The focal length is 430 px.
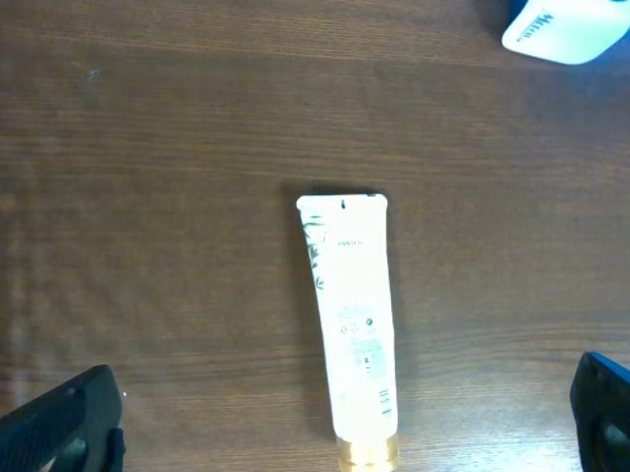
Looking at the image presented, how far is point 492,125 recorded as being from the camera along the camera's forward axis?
373 millimetres

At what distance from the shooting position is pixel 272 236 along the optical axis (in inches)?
13.95

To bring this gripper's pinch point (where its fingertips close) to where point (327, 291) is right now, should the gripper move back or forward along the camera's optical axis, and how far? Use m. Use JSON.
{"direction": "forward", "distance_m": 0.228}

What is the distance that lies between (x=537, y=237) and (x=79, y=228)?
387 mm

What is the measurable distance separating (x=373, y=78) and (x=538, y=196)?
18.3 cm

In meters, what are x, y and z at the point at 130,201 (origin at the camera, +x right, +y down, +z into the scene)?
(-0.146, -0.028, 0.346)

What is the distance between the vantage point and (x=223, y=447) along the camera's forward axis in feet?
1.137

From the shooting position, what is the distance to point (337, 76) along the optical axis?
1.189 ft

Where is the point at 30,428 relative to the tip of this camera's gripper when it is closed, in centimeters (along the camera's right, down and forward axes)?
(-5.0, -0.3, -2.4)

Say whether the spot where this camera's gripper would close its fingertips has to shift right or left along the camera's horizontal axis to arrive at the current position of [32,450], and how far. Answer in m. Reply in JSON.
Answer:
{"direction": "left", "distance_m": 0.050}

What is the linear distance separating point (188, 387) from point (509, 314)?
281 mm

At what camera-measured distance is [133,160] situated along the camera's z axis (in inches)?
13.65

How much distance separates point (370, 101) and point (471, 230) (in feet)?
0.468

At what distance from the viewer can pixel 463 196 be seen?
36.9 centimetres

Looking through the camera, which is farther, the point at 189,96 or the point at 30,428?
the point at 189,96

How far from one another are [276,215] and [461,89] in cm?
19.8

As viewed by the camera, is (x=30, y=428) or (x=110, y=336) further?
(x=110, y=336)

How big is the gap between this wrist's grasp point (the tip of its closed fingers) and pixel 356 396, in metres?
0.236

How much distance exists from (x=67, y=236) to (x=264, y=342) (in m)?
0.175

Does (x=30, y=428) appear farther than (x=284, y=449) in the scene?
No

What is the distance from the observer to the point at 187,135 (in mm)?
351

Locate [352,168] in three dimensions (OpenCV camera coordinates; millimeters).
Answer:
(32, -57, 362)

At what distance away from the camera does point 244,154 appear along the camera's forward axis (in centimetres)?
35.4

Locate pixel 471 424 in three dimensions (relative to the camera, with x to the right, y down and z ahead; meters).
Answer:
(0.138, 0.165, 0.365)

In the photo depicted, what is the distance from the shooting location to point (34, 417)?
0.237 feet
